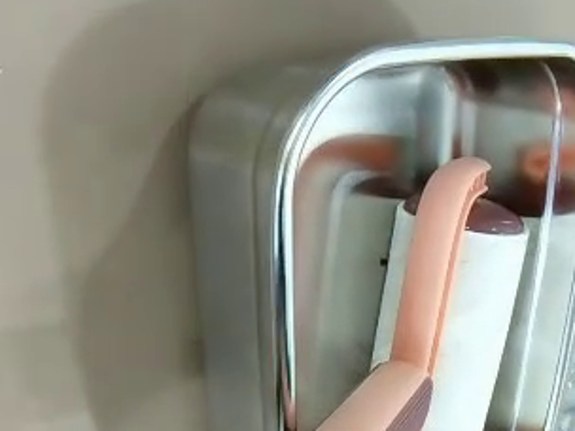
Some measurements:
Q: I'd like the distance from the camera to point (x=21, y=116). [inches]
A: Approximately 6.1 inches
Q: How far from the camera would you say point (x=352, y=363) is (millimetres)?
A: Approximately 242 millimetres
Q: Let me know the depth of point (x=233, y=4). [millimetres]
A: Approximately 182 millimetres
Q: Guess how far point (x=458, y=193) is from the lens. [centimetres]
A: Approximately 19.1 centimetres
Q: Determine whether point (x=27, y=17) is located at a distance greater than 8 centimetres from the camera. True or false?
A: True
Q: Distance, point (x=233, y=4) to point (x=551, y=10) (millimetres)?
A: Approximately 153 millimetres
